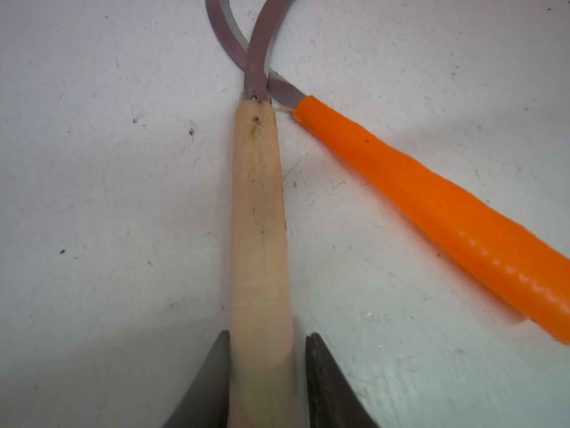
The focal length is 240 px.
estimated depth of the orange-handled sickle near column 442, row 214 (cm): 10.7
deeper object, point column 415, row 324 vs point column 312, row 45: point column 312, row 45
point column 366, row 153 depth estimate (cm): 11.5
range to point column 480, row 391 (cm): 10.5
